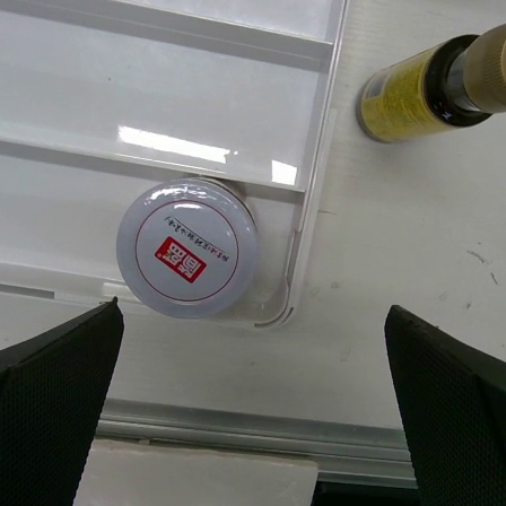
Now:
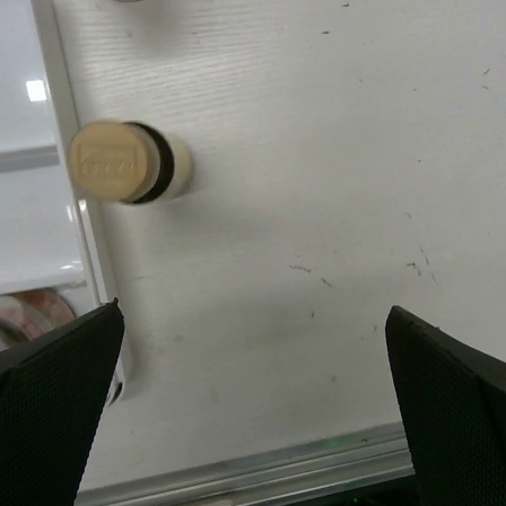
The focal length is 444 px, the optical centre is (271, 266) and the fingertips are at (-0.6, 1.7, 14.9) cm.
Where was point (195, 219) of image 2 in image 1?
[401, 171]
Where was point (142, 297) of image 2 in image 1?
[320, 232]
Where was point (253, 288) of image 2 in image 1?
[425, 259]
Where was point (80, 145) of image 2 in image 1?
out of view
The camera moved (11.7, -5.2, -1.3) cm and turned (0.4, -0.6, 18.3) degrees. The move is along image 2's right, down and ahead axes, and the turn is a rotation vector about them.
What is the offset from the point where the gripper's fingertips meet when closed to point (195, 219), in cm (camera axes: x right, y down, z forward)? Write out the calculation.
In image 1: (401, 171)
Lens distortion: small
Without the rotation = (401, 171) rotated by (-0.4, 0.6, -18.3) degrees = (370, 137)
Disparity in x = 370 - 195 = 175 px
Pixels from centre = 370 - 271 = 99 px
Depth = (focal length * move right - pixels from centre * move ahead) / disparity = (444 * 11.7 - 99 * (-1.3)) / 175 = (5194.8 - (-128.7)) / 175 = 5323.5 / 175 = 30.4 cm
Right of the camera = (x - centre x) * depth / focal length = (195 - 271) * 30.4 / 444 = -5.2 cm
Down from the camera = (y - centre y) * depth / focal length = (219 - 266) * 30.4 / 444 = -3.2 cm
From the fingertips = (right, down, depth) - fingertips = (-5.2, -3.2, 30.4) - (-0.6, 1.7, 14.9) = (-4.6, -4.9, 15.5) cm
Between the fingers? no
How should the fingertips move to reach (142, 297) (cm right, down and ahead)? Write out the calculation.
In image 1: (320, 232)
Lens distortion: small
Without the rotation = (320, 232) rotated by (-0.4, 0.6, -18.3) degrees = (312, 221)
Disparity in x = 312 - 142 = 170 px
Pixels from centre = 312 - 271 = 41 px
Depth = (focal length * move right - pixels from centre * move ahead) / disparity = (444 * 11.7 - 41 * (-1.3)) / 170 = (5194.8 - (-53.3)) / 170 = 5248.1 / 170 = 30.9 cm
Right of the camera = (x - centre x) * depth / focal length = (142 - 271) * 30.9 / 444 = -9.0 cm
Down from the camera = (y - centre y) * depth / focal length = (297 - 266) * 30.9 / 444 = 2.2 cm
From the fingertips = (right, down, depth) - fingertips = (-9.0, 2.2, 30.9) - (-0.6, 1.7, 14.9) = (-8.4, 0.5, 16.0) cm
Between the fingers? no
